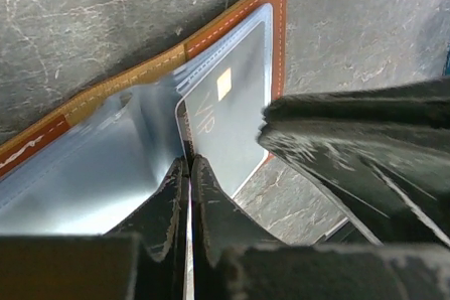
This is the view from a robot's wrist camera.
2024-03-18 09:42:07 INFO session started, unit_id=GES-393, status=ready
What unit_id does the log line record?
The log line records the unit_id as GES-393.
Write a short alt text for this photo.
Dark gripper jaws reach into an open card holder with clear plastic sleeves on a scuffed grey surface.
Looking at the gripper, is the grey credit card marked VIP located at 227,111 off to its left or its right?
Right
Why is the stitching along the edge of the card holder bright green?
The stitching isn't green; it is a pale, light colour against the brown edging.
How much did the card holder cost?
The photo can't tell us what the card holder cost.
